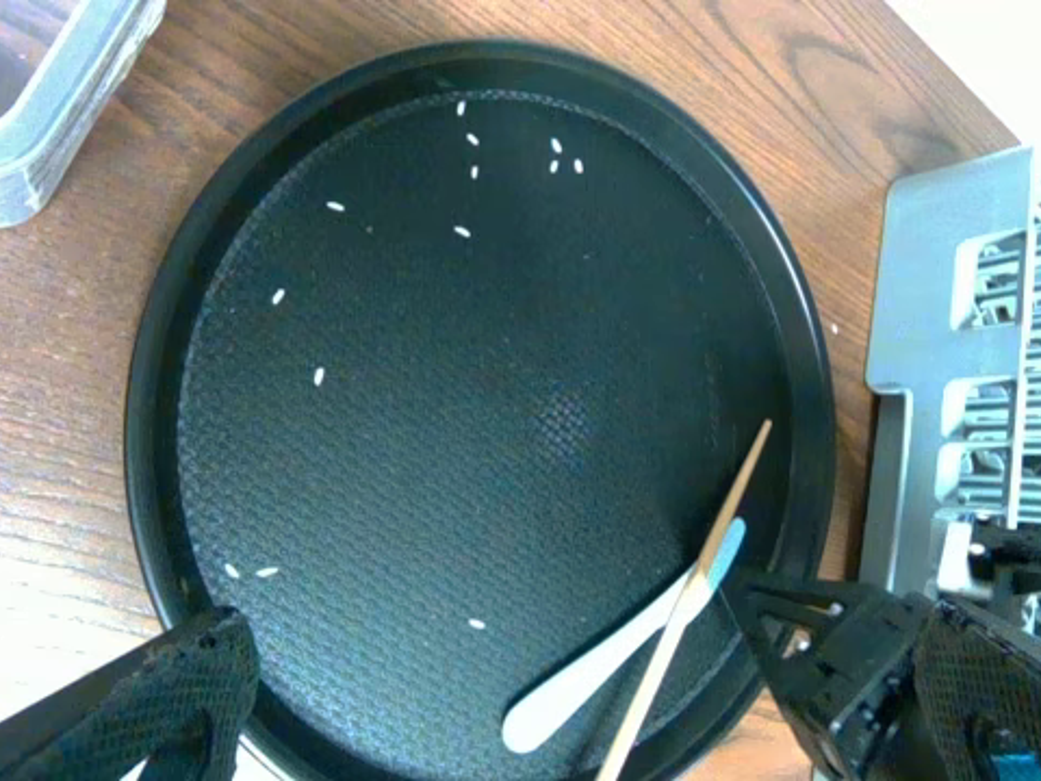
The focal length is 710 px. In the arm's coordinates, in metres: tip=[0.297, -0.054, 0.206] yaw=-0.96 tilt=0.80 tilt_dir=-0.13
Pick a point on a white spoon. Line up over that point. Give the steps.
White spoon: pixel (556, 697)
Going straight down, the gripper lands at: (271, 525)
Gap right in the image ~ 0.125 m
Gap up in the image ~ -0.083 m
Image right, in the arm's axes = (cos(yaw), sin(yaw)) = (cos(-0.96), sin(-0.96)) = (0.574, -0.819)
Image up, in the arm's axes = (-sin(yaw), cos(yaw)) = (0.819, 0.574)
Move = gap right * image right + gap up * image up = 0.125 * (0.574, -0.819) + (-0.083) * (0.819, 0.574) = (0.004, -0.150) m
New position = tip + move = (0.297, -0.054) + (0.004, -0.150) = (0.301, -0.204) m
Length of the move = sqrt(0.004**2 + (-0.150)**2) = 0.150 m
Already lined up (within 0.02 m)? 0.150 >= 0.02, so no
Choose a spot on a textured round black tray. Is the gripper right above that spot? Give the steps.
Textured round black tray: pixel (480, 339)
Going straight down, the gripper lands at: (271, 525)
Gap right in the image ~ 0.085 m
Gap up in the image ~ 0.081 m
Image right, in the arm's axes = (cos(yaw), sin(yaw)) = (cos(-0.96), sin(-0.96)) = (0.574, -0.819)
Image up, in the arm's axes = (-sin(yaw), cos(yaw)) = (0.819, 0.574)
Move = gap right * image right + gap up * image up = 0.085 * (0.574, -0.819) + 0.081 * (0.819, 0.574) = (0.115, -0.023) m
New position = tip + move = (0.297, -0.054) + (0.115, -0.023) = (0.412, -0.077) m
Length of the move = sqrt(0.115**2 + (-0.023)**2) = 0.117 m
Lined up (within 0.02 m)? 0.117 >= 0.02, so no
